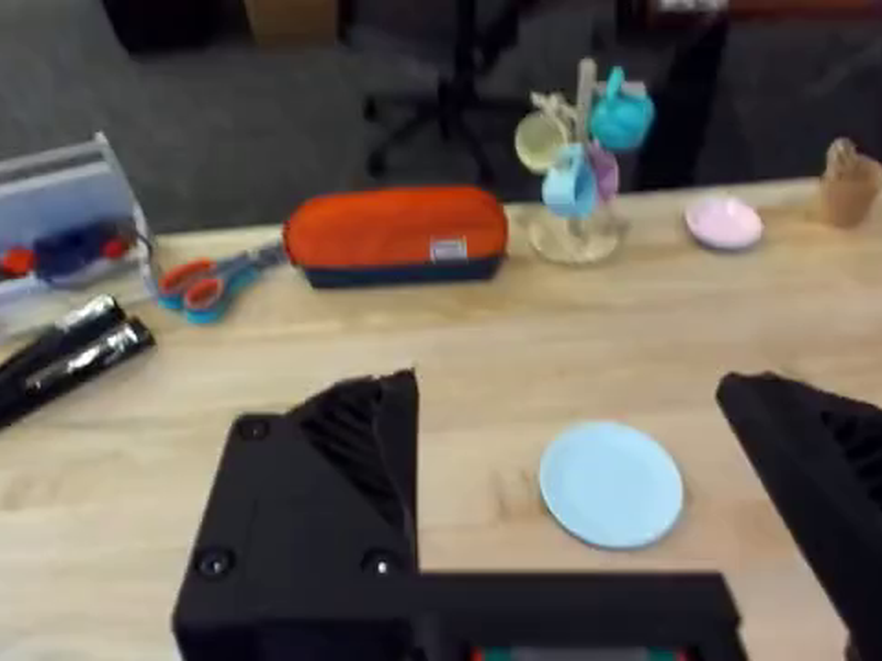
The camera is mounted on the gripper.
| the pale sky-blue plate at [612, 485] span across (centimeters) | 11.4 |
